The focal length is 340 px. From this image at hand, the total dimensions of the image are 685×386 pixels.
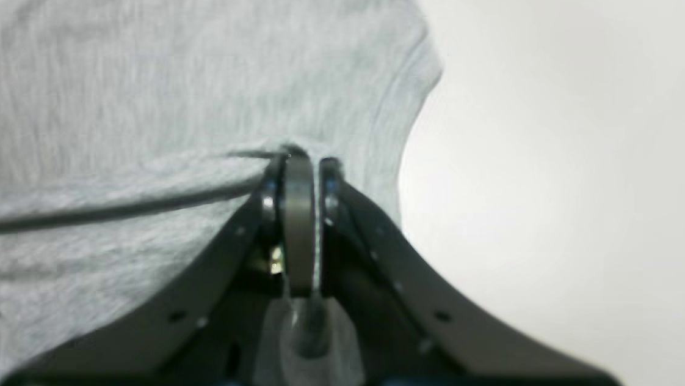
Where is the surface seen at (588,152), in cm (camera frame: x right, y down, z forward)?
(12.2, -2.0, 17.0)

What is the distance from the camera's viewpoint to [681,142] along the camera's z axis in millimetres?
173

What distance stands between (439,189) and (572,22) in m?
0.117

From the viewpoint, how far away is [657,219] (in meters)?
0.165

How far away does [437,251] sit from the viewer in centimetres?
15.9

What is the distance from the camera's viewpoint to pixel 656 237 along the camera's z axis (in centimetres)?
16.4

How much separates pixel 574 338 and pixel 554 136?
9.6cm

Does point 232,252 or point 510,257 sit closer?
point 232,252

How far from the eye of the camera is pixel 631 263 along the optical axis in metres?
0.161

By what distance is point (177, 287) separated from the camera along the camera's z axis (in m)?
0.066

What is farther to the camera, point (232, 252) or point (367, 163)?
point (367, 163)

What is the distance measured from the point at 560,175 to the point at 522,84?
49mm

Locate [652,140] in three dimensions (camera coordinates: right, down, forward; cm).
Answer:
(15.6, -2.6, 17.2)

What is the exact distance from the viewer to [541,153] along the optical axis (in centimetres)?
16.9

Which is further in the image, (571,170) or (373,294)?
(571,170)

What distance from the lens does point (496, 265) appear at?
6.25 inches

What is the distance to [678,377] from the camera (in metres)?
0.152

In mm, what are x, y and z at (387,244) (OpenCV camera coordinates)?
(11, 12, 80)

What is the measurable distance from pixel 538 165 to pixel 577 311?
0.229 ft

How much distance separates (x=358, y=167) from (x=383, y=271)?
92mm

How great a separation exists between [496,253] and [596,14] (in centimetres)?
14.0
